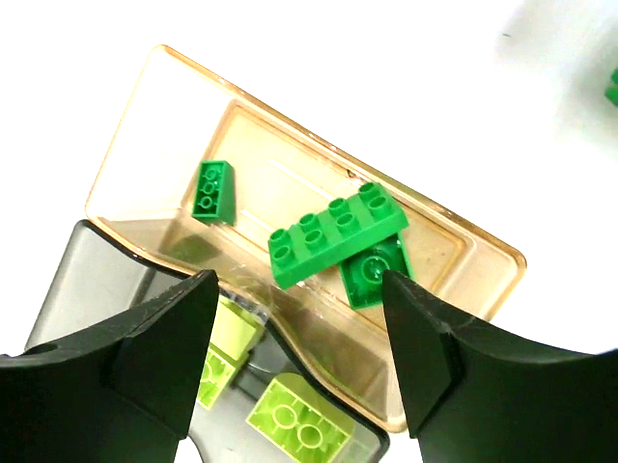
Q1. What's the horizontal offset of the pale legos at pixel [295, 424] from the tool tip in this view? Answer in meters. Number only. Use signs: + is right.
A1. -0.003

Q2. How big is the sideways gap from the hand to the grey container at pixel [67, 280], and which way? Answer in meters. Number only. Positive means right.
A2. -0.107

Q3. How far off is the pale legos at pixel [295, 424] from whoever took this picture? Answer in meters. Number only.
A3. 0.193

